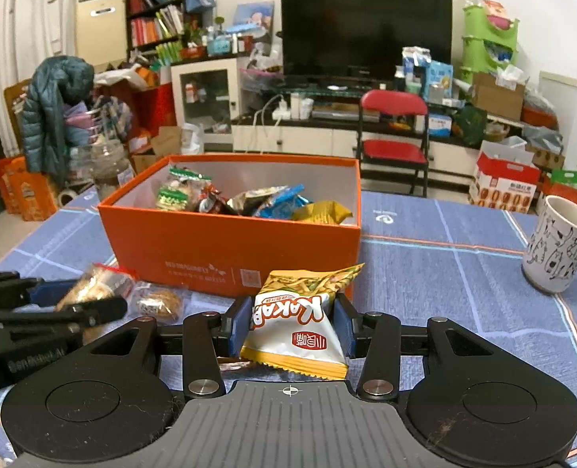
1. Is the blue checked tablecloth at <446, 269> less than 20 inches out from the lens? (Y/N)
Y
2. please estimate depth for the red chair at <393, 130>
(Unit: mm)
1371
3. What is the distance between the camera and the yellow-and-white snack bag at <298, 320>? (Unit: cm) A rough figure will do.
12
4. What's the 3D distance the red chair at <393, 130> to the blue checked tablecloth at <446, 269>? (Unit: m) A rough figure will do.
1.22
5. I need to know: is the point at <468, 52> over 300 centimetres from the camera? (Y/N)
N
